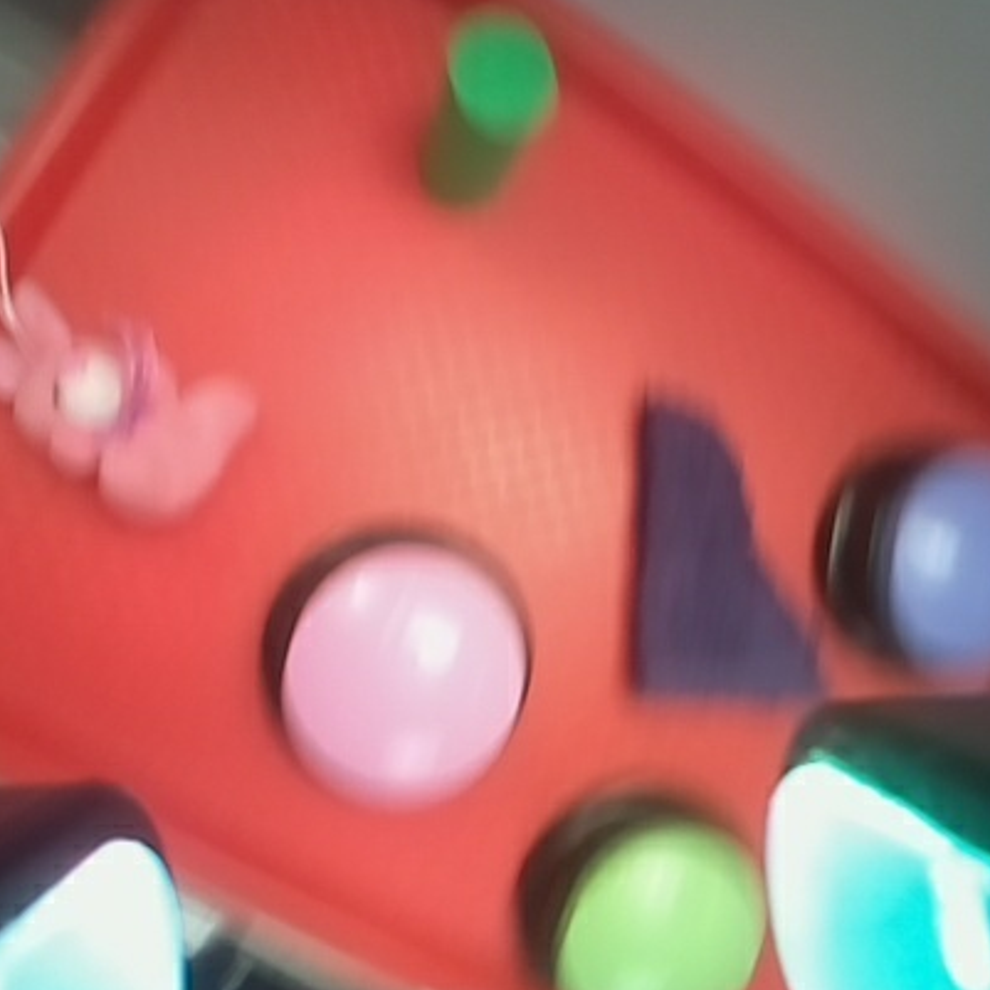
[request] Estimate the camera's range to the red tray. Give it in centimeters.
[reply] 24.8 cm.
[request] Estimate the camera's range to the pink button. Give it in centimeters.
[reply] 23.8 cm.
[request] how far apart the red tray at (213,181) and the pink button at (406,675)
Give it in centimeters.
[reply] 16.3 cm.
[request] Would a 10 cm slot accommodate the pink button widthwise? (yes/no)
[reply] Yes.
